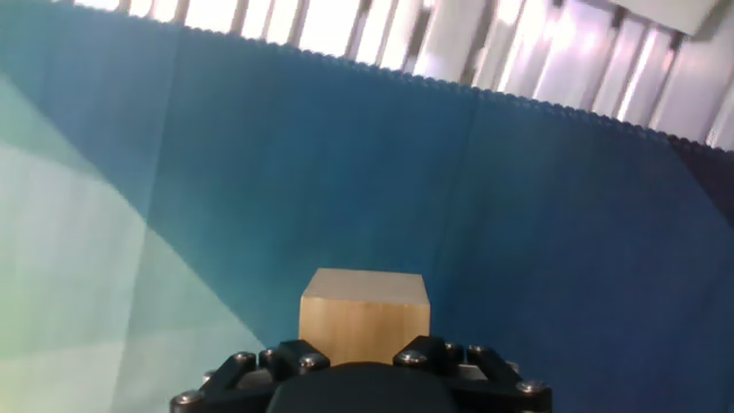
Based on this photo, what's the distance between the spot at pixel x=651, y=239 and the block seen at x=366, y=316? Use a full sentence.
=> Between the spot at pixel x=651, y=239 and the block seen at x=366, y=316, the distance is 26.2 centimetres.
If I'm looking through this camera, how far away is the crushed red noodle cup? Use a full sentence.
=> I can't find the crushed red noodle cup in this picture.
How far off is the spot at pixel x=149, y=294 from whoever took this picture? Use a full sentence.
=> The range from the camera to the spot at pixel x=149, y=294 is 39.0 centimetres.
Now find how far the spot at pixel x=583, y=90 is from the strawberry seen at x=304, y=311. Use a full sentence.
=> I'd need a view that shows the strawberry, and this one doesn't.
